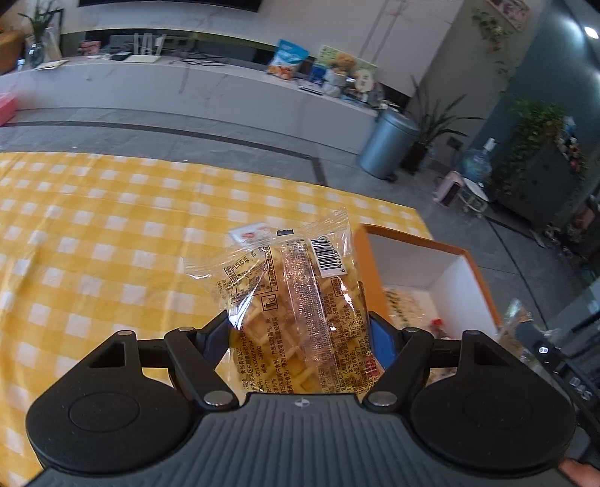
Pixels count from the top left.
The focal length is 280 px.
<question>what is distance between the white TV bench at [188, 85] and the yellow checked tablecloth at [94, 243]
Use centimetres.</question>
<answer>My estimate is 134.2 cm.</answer>
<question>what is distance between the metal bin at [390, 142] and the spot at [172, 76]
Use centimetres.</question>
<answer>My estimate is 127.7 cm.</answer>
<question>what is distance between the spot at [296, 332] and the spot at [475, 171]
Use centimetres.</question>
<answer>My estimate is 235.3 cm.</answer>
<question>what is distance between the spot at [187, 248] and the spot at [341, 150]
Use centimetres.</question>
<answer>My estimate is 153.6 cm.</answer>
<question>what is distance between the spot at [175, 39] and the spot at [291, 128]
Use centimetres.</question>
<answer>My estimate is 94.9 cm.</answer>
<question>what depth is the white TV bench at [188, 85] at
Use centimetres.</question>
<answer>Close to 124.5 cm.</answer>
